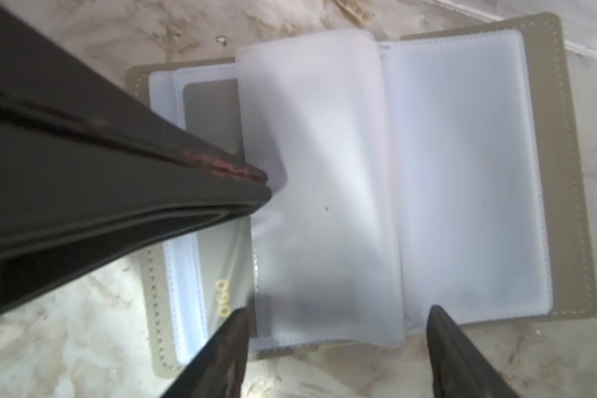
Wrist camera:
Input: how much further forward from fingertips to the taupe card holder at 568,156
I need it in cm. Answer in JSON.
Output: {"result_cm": 4.1}
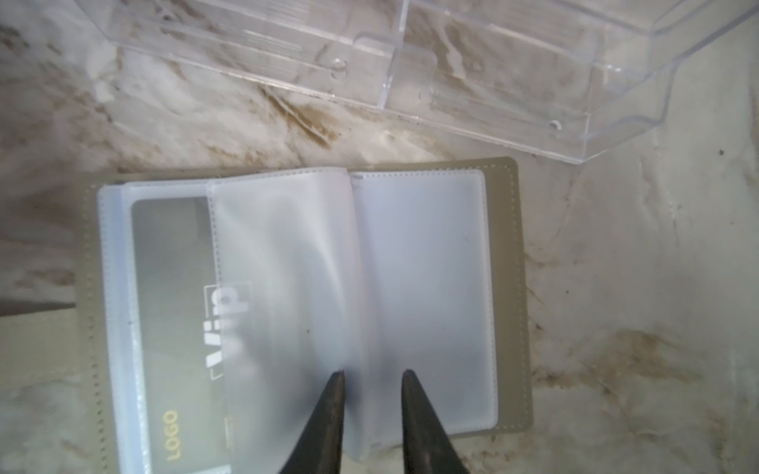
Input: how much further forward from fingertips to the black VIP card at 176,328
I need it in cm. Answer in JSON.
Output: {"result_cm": 0.9}
